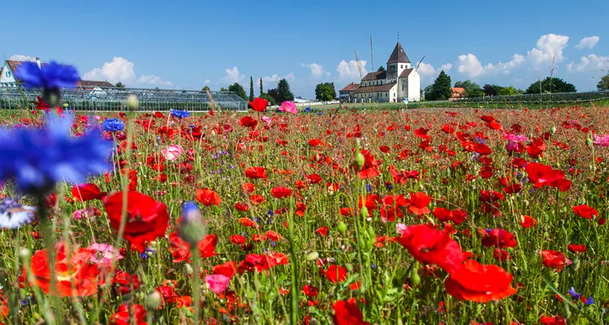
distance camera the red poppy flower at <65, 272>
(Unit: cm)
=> about 33.4 cm
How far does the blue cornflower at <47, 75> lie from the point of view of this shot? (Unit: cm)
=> about 32.9 cm
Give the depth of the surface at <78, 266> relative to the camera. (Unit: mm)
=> about 333 mm
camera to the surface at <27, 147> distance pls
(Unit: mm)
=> about 321 mm
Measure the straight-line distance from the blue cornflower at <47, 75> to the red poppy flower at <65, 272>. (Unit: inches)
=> about 5.0 in
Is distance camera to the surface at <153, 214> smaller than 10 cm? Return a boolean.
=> false
